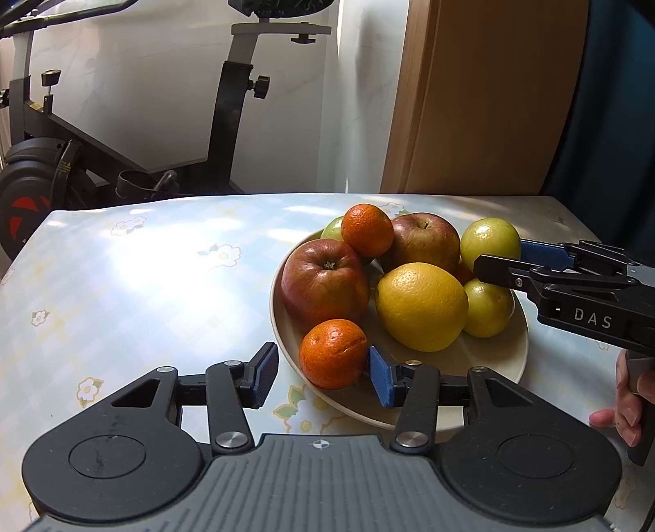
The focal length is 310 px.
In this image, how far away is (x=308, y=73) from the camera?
775 mm

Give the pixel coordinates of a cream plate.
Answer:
(484, 360)

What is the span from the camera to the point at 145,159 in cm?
82.9

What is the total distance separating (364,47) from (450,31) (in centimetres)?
26.9

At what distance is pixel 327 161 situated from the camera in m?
0.87

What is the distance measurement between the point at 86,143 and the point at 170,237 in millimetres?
528

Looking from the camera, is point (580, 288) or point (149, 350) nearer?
point (580, 288)

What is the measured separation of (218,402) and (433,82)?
15.77 inches

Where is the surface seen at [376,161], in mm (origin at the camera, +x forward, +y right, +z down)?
(514, 96, -205)

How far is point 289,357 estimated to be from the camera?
0.560ft

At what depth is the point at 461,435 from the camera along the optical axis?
0.187 feet

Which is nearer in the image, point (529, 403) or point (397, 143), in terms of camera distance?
point (529, 403)

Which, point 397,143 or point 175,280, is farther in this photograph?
point 397,143

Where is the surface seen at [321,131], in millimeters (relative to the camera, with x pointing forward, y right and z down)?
(906, -2, -465)

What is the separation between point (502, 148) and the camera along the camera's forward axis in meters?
0.39

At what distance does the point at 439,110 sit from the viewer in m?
0.34

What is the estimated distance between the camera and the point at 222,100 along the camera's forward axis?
54.1 cm

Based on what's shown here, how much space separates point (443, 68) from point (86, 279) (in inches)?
18.52
